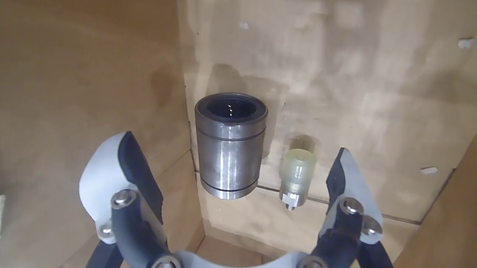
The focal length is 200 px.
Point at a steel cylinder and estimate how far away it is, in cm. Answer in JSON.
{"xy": [230, 152], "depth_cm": 12.9}
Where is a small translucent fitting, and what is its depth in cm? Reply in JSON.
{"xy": [297, 179], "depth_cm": 16.5}
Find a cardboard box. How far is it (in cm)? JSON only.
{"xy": [74, 68], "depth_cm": 9.7}
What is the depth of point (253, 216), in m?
0.24
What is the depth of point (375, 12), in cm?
11.3
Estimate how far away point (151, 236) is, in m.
0.07
